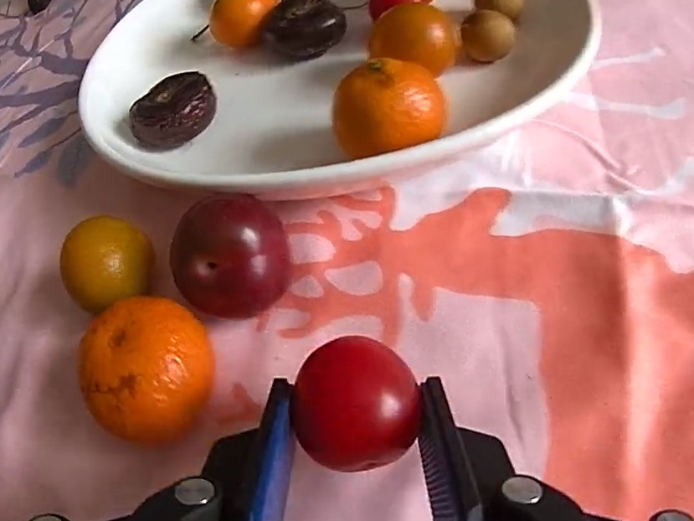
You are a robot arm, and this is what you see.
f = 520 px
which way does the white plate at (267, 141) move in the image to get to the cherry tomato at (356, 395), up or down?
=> down
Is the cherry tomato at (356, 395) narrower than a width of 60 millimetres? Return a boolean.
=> true
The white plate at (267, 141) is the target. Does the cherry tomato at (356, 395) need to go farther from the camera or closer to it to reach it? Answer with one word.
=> farther
